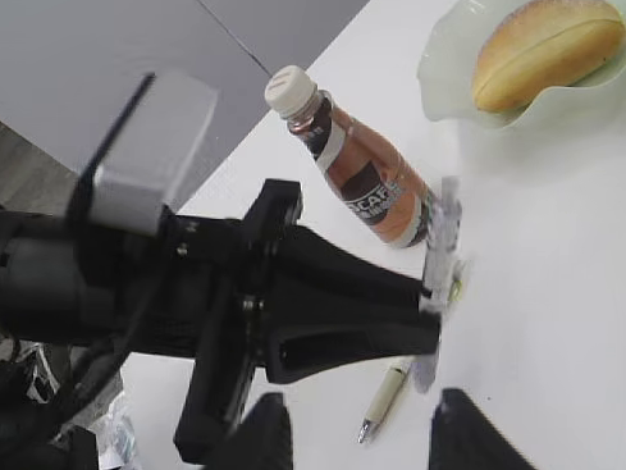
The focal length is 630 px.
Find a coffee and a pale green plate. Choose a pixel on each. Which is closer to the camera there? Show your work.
Coffee: pixel (361, 168), depth: about 44.9 cm
Pale green plate: pixel (456, 72), depth: about 54.0 cm
Compare the depths: 44.9 < 54.0
Answer: coffee
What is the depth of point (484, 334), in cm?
41.4
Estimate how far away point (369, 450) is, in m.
0.421
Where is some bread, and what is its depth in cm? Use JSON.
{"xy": [549, 42], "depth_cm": 44.9}
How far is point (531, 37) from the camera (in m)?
0.456
